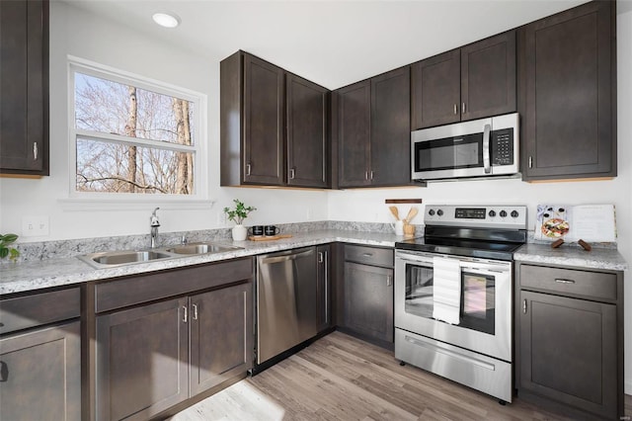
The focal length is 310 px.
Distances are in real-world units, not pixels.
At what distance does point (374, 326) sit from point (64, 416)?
7.04ft

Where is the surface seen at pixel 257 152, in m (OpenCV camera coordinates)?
(-0.51, -0.50, 2.63)

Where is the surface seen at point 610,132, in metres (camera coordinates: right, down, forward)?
(1.83, -0.48, 1.90)

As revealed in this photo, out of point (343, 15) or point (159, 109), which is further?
point (159, 109)

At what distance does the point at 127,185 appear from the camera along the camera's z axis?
226 centimetres

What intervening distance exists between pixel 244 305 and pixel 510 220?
7.22 feet

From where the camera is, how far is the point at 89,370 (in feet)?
4.93

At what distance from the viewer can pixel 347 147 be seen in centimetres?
326

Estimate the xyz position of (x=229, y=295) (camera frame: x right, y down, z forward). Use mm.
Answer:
(-592, 586, 2092)

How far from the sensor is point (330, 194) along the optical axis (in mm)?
3865

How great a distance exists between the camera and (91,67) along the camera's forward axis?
2043 mm

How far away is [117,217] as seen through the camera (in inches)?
83.2

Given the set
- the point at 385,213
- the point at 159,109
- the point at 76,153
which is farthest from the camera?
the point at 385,213

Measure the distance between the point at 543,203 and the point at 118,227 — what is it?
3.16 m

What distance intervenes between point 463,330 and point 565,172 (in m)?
1.27

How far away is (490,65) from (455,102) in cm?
33

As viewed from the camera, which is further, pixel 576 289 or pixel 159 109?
pixel 159 109

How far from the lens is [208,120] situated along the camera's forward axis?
8.70ft

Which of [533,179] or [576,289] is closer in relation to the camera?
[576,289]

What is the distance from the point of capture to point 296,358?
8.42 feet

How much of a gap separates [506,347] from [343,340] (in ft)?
4.58

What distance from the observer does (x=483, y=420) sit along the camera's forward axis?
5.98ft

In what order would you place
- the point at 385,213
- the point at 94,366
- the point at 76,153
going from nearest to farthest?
the point at 94,366
the point at 76,153
the point at 385,213
